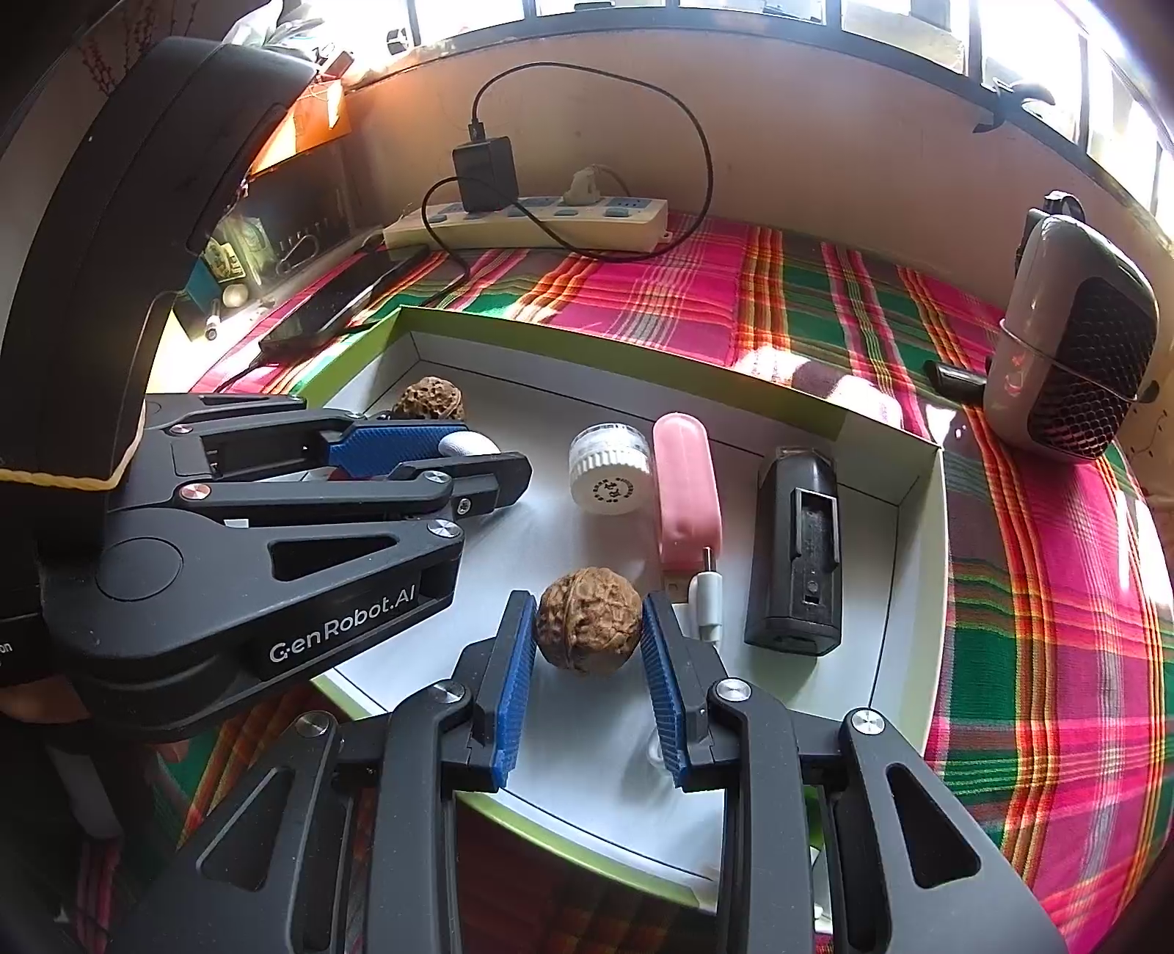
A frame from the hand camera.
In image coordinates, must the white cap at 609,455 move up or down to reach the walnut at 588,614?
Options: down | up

down

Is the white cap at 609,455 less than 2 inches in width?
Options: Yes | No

Yes

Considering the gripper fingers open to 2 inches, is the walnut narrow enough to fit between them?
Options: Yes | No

Yes

